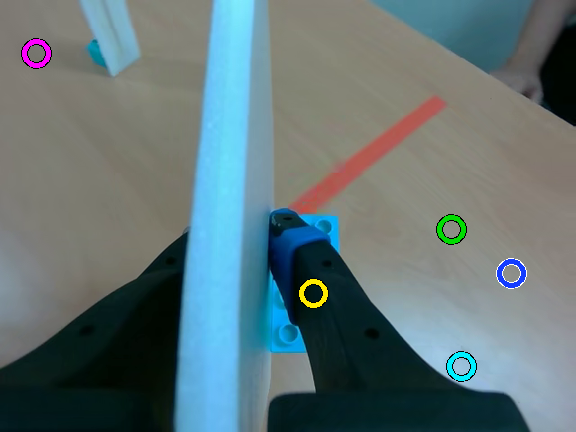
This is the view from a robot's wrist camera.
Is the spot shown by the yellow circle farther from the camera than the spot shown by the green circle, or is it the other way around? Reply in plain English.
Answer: The spot shown by the green circle is further away.
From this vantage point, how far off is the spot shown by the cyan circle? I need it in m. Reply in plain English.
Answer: It's about 0.269 m away.
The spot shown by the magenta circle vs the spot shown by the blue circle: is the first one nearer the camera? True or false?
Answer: false
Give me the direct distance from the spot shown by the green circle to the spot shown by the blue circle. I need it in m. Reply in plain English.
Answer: Approximately 0.064 m.
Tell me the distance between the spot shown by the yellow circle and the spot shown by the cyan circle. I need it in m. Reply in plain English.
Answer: Just about 0.241 m.
